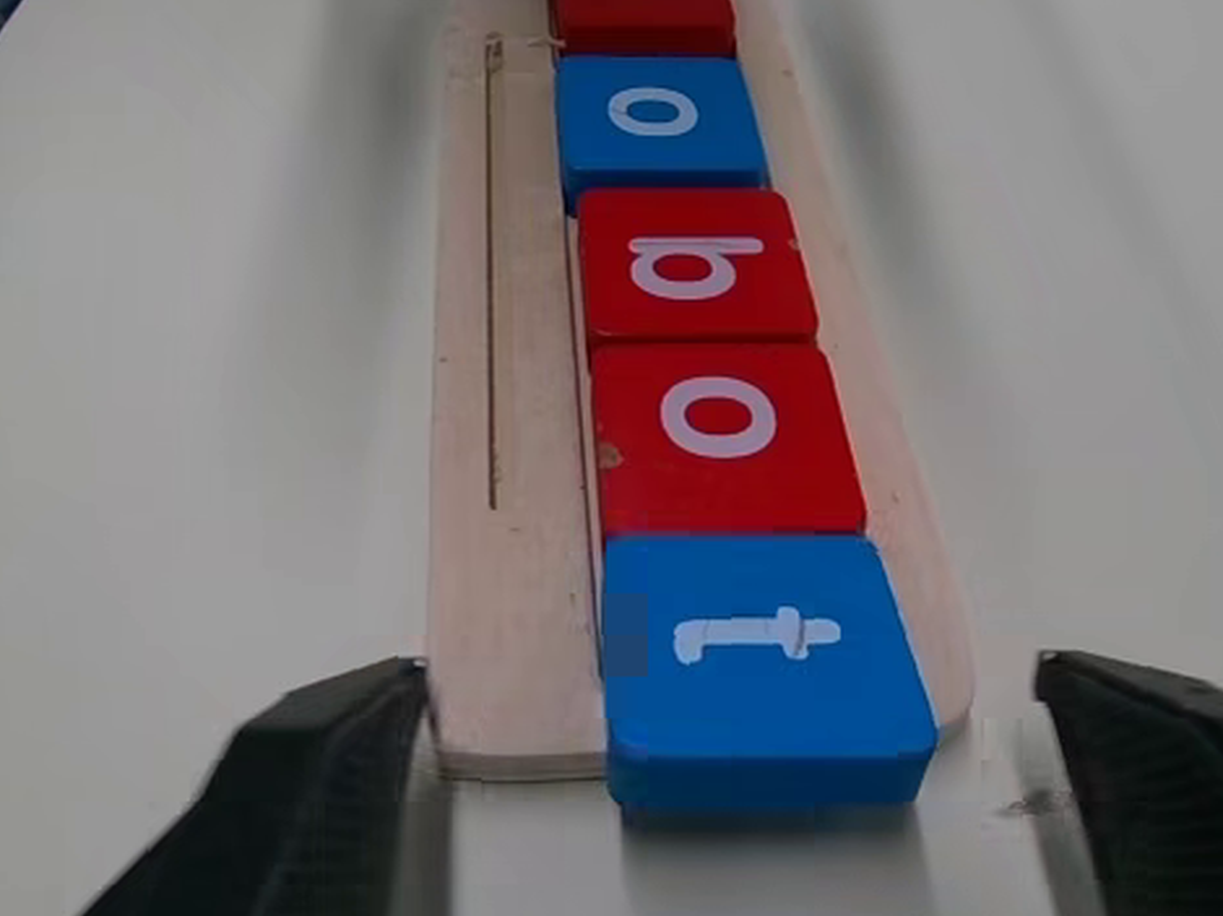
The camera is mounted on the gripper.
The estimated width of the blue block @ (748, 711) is 3 cm.
